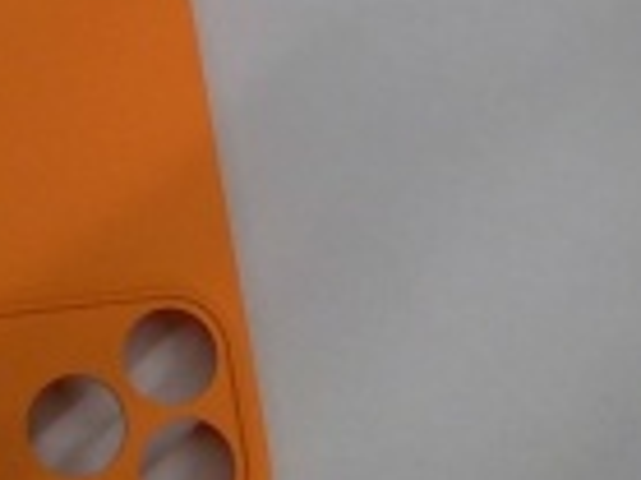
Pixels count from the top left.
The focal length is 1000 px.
1. Next, the distance between the point at (574, 219) and the phone case near (16, 168). (Unit: millimeters)
123 millimetres.
2. What depth does the camera see the phone case near (16, 168) at? (Unit: millimeters)
175 millimetres.
3. Compute the depth of the point at (583, 366) in camera coordinates. (Unit: millimeters)
224 millimetres.
4. Say the depth of the point at (136, 154). (Unit: millimeters)
185 millimetres.
5. Give me the depth of the point at (574, 219). (Unit: millimeters)
232 millimetres.
6. Depth estimate for the point at (468, 108), please. (Unit: millimeters)
228 millimetres.
7. I'm wondering how far the point at (583, 366) is from the point at (53, 113). (Unit: millimeters)
122 millimetres.
8. Depth to the point at (53, 113), please. (Unit: millimeters)
180 millimetres.
